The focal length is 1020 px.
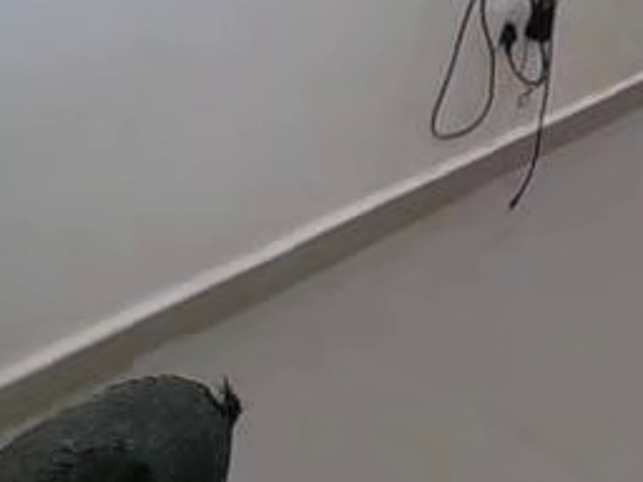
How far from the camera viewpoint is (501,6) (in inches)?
59.68

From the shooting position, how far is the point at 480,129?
1.62 m

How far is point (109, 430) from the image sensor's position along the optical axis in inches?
3.33

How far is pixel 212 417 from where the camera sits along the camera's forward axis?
0.324ft

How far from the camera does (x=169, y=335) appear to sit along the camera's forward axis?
130.7 centimetres

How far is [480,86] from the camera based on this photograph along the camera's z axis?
1571 millimetres
